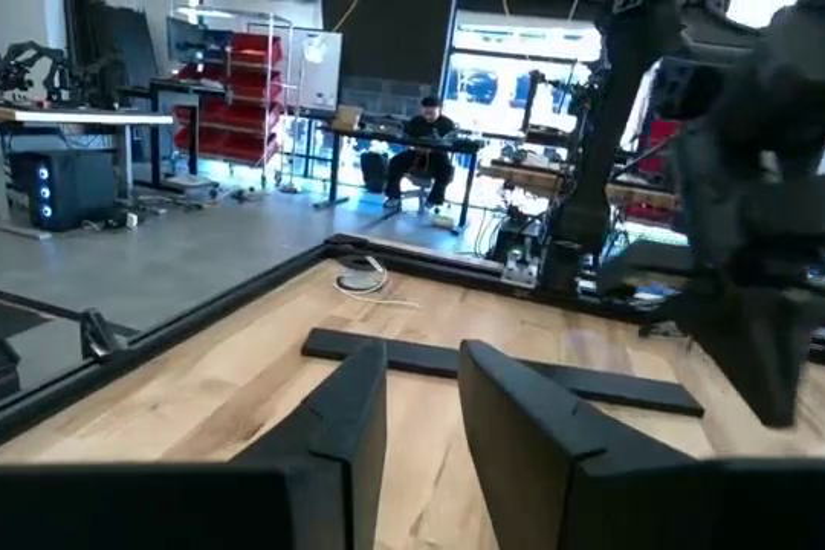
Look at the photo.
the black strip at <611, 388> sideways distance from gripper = 21.3 centimeters right
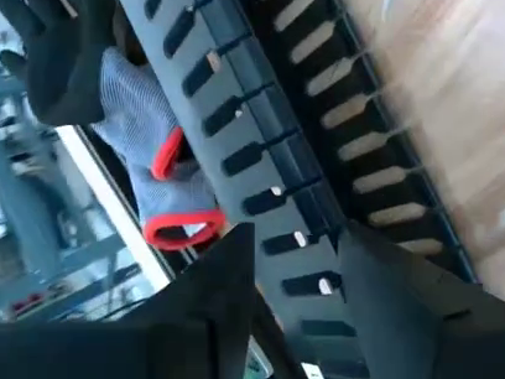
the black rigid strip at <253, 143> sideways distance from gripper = 1.5 centimeters left
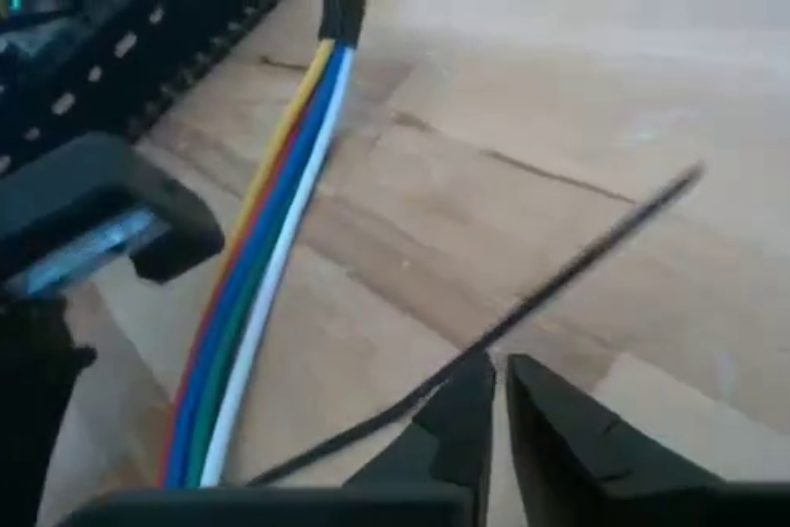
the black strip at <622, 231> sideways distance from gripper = 3.4 centimeters right
